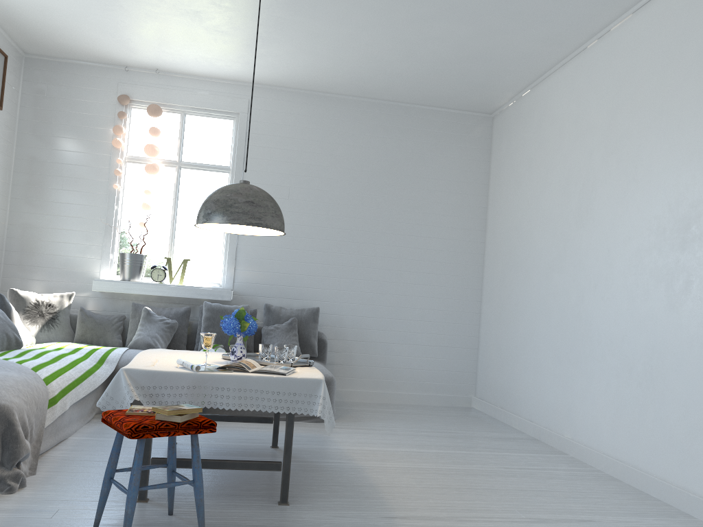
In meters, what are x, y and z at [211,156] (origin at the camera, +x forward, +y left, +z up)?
(7.20, 1.66, 1.40)

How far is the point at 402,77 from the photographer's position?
670 centimetres

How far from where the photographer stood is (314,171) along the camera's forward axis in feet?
24.0

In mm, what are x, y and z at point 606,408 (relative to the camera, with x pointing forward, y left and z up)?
(4805, -2013, -1059)

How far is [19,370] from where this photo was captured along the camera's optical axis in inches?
165

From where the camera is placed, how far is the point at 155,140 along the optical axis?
23.3ft

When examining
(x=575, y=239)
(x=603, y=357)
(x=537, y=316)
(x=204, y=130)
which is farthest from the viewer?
(x=204, y=130)

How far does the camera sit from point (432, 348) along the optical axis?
7485 mm

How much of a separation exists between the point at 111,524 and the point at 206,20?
14.7 ft

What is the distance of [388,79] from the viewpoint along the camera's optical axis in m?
6.77

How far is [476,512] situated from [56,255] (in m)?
5.43

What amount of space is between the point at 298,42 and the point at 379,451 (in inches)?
155

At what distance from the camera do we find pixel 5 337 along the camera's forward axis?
16.6 feet

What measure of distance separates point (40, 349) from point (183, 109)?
3237 mm

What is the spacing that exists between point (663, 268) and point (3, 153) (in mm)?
6455

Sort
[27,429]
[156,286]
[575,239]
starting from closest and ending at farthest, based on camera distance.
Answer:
[27,429], [575,239], [156,286]

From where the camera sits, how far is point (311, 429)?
5477 mm

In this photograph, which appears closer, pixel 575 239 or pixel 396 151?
pixel 575 239

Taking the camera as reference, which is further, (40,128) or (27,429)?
(40,128)

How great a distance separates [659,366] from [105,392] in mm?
3604

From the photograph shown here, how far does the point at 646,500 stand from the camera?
4.04 meters

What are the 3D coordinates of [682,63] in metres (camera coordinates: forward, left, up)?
(4.26, -2.31, 1.48)

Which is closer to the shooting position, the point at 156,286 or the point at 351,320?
the point at 156,286
